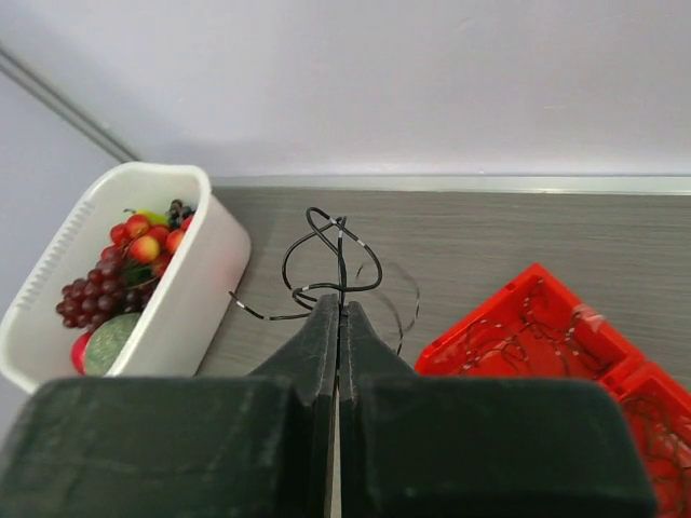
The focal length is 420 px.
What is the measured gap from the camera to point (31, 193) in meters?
0.696

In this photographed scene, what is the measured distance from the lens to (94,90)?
0.671 m

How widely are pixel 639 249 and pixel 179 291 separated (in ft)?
1.713

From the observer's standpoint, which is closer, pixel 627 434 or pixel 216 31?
pixel 627 434

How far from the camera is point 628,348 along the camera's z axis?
13.44 inches

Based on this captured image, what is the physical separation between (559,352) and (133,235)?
58.4 cm

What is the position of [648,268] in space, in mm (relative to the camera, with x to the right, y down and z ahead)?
(312, 10, 433)

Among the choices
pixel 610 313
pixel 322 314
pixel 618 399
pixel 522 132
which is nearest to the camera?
pixel 322 314

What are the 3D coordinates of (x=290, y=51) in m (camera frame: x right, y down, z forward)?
(-0.065, -0.238, 0.482)

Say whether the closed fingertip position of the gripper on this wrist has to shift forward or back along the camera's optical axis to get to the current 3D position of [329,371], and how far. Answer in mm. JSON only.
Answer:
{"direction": "back", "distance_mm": 64}

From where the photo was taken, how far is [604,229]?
46.9 centimetres

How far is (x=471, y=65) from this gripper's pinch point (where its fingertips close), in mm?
375

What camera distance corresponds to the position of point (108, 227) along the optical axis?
67.7 centimetres

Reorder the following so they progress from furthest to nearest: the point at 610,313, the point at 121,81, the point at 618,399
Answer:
1. the point at 121,81
2. the point at 610,313
3. the point at 618,399

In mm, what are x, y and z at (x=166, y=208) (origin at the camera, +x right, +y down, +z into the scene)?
(-295, -81, 689)

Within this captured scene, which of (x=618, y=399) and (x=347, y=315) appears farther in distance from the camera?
(x=618, y=399)

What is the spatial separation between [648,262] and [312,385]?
48.1 centimetres

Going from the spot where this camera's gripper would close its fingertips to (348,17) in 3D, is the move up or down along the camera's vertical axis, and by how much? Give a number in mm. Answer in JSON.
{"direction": "up", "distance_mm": 260}

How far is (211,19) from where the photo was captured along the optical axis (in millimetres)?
475

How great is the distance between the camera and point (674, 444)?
35.3cm

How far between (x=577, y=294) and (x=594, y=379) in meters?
0.096

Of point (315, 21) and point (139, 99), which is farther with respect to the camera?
point (139, 99)

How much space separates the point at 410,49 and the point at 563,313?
0.302 m

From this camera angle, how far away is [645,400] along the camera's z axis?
0.359 metres

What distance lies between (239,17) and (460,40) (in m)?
0.241

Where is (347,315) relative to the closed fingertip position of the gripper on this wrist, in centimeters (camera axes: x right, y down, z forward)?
(0.3, -0.1, -2.4)

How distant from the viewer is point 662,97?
15.62 inches
